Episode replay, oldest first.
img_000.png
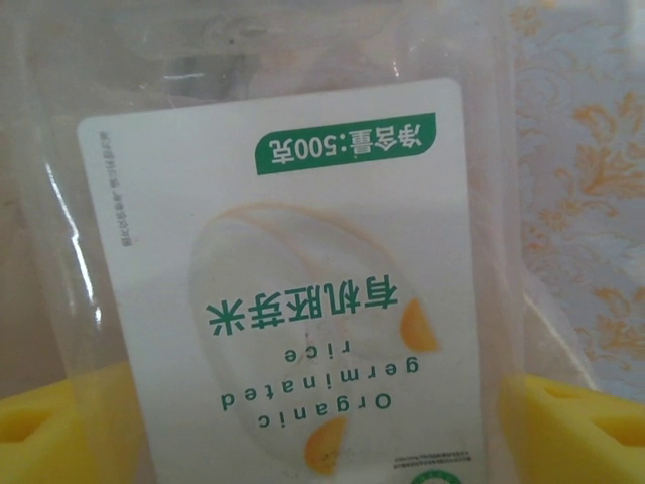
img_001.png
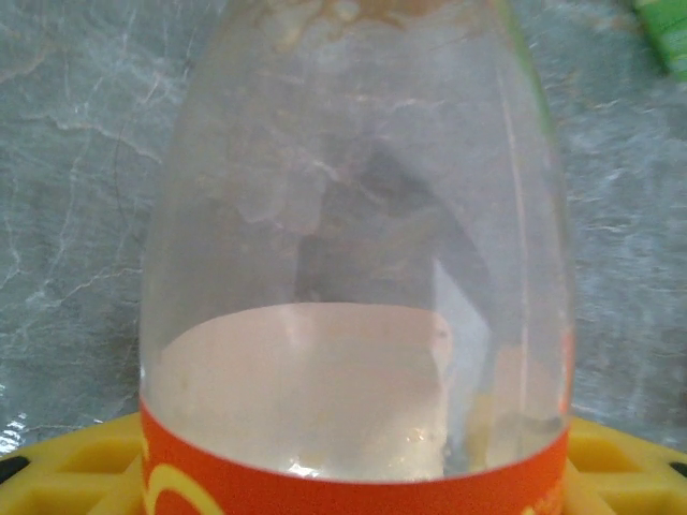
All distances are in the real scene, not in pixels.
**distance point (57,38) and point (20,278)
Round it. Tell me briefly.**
I get 0.06 metres.

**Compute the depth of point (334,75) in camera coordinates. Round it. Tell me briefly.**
I'd say 0.12 metres.

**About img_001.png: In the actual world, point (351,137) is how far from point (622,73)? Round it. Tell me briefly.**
Roughly 0.10 metres in a straight line.

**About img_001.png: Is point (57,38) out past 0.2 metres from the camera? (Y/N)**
N

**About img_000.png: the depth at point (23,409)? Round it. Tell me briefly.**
It's 0.07 metres away.

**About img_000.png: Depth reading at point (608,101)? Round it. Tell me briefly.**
0.16 metres.

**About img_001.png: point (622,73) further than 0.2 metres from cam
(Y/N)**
N

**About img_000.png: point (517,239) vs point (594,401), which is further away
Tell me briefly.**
Point (517,239), by depth.

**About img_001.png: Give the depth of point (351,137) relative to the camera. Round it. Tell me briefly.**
Close to 0.13 metres.

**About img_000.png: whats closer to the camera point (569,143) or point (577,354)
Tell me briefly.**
It looks like point (569,143) is nearer.

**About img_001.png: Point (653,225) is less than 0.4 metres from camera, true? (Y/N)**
Y

